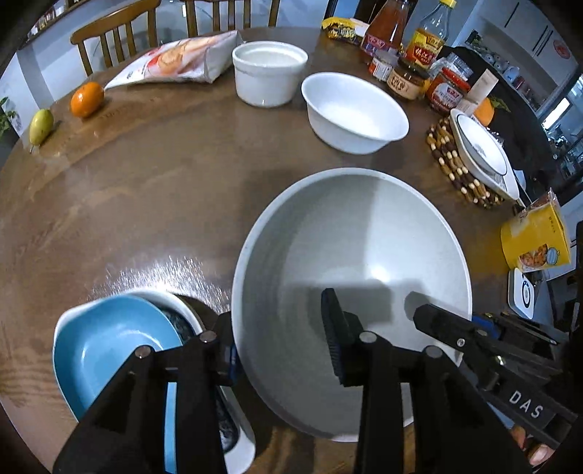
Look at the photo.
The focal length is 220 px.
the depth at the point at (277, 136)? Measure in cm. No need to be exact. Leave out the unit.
22
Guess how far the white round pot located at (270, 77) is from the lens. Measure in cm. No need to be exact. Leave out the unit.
18
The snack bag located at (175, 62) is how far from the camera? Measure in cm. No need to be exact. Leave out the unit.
19
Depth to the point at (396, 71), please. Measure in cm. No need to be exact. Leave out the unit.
26
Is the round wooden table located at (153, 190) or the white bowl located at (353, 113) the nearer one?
round wooden table
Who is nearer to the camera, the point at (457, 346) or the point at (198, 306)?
point at (457, 346)
